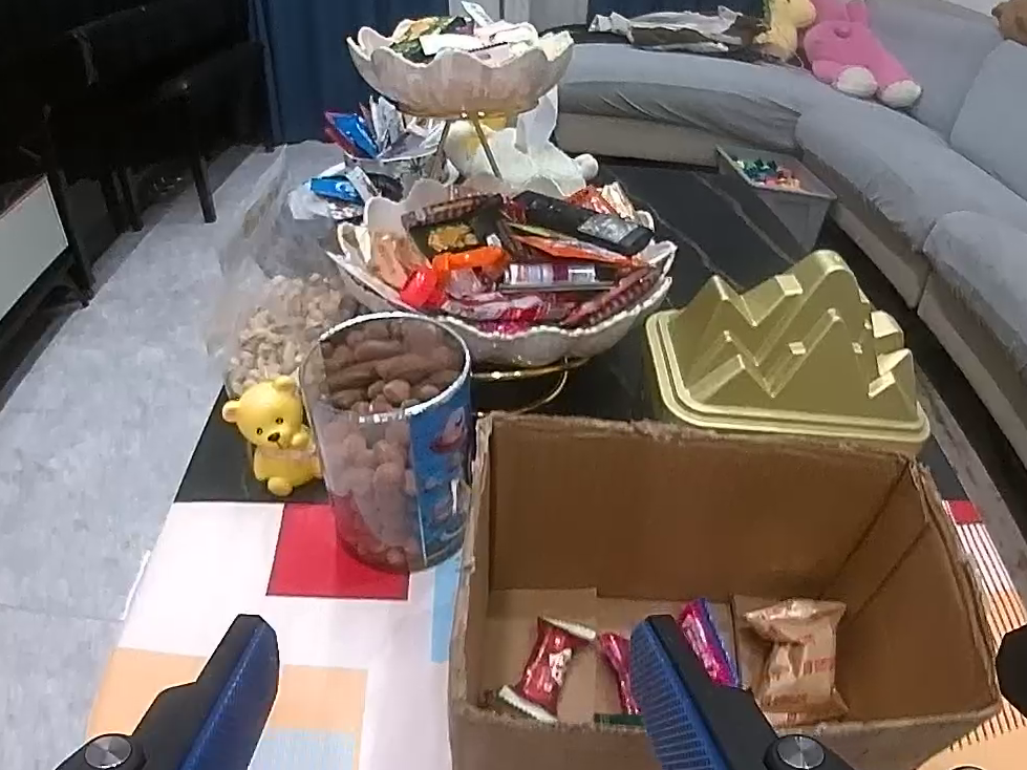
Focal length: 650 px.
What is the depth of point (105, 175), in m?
1.678
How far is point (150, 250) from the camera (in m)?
1.730
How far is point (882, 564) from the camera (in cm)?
29.9
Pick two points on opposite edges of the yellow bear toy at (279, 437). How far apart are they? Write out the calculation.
Real size ≈ 8.4 cm
Opposite edges: (251, 385), (305, 484)
Size in pixels = √((305 - 251)² + (484 - 385)²) = 113 px
